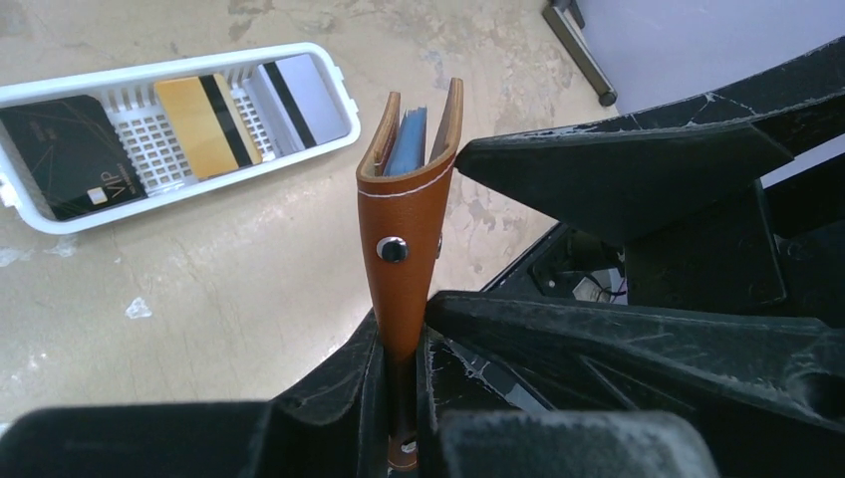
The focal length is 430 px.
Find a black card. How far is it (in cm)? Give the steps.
Pixel: (60, 129)
Edges: (45, 101), (99, 209)
Apparent size = sqrt((99 - 45)**2 + (209 - 101)**2) = 121 px
Real size ~ 8.5 cm
Distance = focal length * real size / apparent size = 430 * 8.5 / 121 = 30.2 cm
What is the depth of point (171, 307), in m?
0.35
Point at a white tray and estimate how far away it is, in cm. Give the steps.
Pixel: (119, 87)
Edges: (164, 62), (185, 197)
Apparent size = sqrt((185 - 164)**2 + (197 - 62)**2) = 137 px
Real size ~ 11.2 cm
Distance = focal length * real size / apparent size = 430 * 11.2 / 137 = 35.2 cm
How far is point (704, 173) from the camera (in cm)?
12.4
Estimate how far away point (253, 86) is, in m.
0.41
